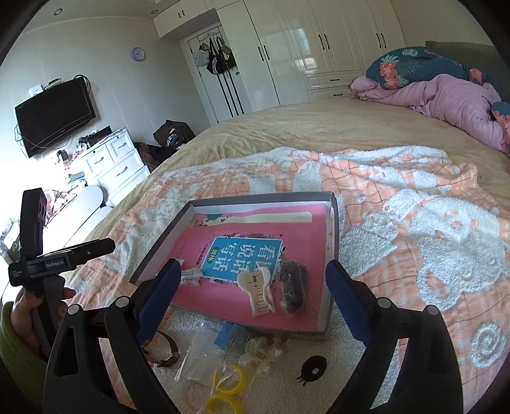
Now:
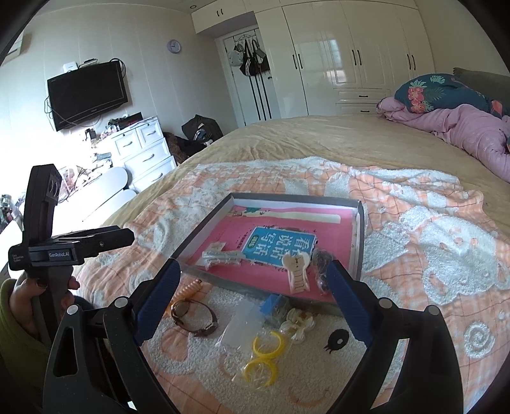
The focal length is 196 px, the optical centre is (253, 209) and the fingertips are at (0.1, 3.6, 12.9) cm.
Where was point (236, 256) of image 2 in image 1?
[192, 276]
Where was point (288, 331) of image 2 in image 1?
[249, 365]
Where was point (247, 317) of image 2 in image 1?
[205, 348]
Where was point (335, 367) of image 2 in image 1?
[310, 402]
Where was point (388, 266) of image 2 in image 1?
[373, 270]
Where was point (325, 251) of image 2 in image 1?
[291, 261]
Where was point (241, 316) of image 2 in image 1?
[199, 347]
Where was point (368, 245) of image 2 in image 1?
[346, 245]
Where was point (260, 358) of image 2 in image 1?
[222, 394]
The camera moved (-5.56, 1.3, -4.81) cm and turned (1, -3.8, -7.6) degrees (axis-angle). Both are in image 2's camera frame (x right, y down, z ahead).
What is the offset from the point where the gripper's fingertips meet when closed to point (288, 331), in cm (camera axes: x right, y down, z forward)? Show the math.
Match in image 1: (249, 365)
Lens distortion: too large to triangulate
Estimated depth ≈ 19.6 cm
Right of the camera ≈ 4.1 cm
Down from the camera ≈ 14.4 cm
From the fingertips = (right, down, depth) - fingertips = (4.1, 14.4, 19.6) - (0.1, 3.6, 12.9) = (4.0, 10.8, 6.7) cm
Between the fingers? no
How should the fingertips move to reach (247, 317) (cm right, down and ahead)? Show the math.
Match in image 1: (205, 348)
Lens distortion: too large to triangulate
Estimated depth ≈ 22.7 cm
Right of the camera ≈ -0.8 cm
Down from the camera ≈ 14.0 cm
From the fingertips = (right, down, depth) - fingertips = (-0.8, 14.0, 22.7) - (0.1, 3.6, 12.9) = (-0.9, 10.4, 9.8) cm
Between the fingers? no
